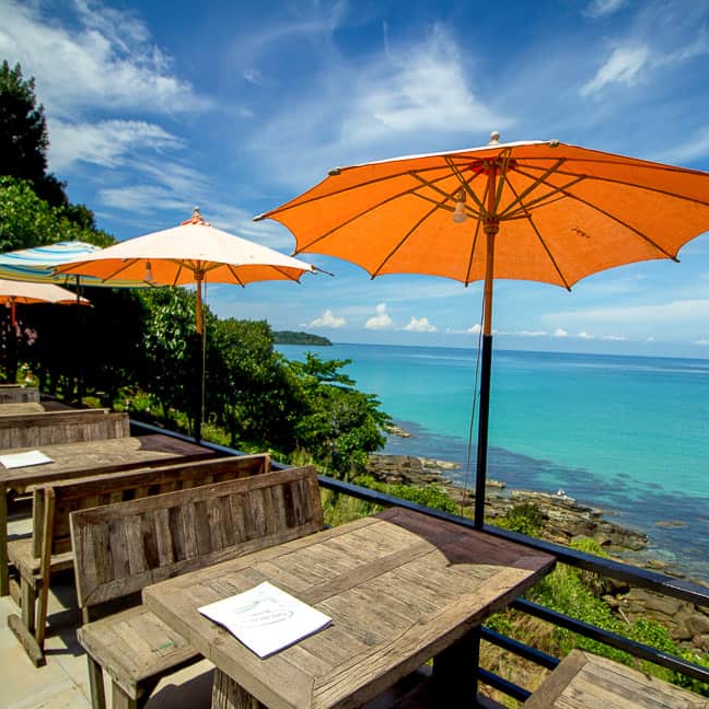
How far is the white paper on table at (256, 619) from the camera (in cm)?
139.9
